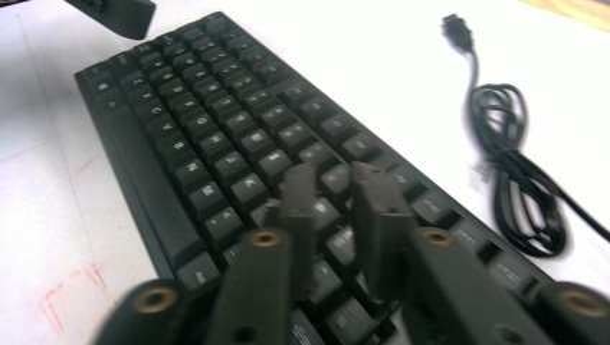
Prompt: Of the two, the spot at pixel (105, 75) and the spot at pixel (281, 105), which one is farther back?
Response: The spot at pixel (105, 75).

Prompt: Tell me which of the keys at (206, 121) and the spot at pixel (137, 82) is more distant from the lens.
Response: The spot at pixel (137, 82).

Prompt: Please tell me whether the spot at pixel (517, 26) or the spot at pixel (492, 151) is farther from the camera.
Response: The spot at pixel (517, 26).

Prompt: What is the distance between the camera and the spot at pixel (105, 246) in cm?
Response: 16.2 centimeters.

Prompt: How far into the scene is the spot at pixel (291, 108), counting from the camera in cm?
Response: 19.0 centimeters.

